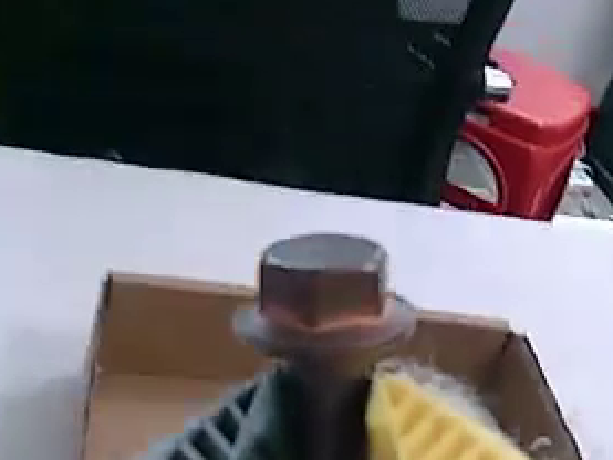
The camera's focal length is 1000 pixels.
From the lens, the spot at (392, 158) is about 886mm away.
In this image, the depth of the spot at (193, 346) is roughly 358mm.
Between the spot at (556, 51) and the spot at (530, 147), the one that lies farther from the camera is the spot at (556, 51).
Along the camera's viewing axis, the spot at (80, 116) is 812mm out.
The distance from the spot at (556, 51) to the spot at (288, 293) is 1853mm.
The spot at (288, 293) has a depth from the camera of 122mm.
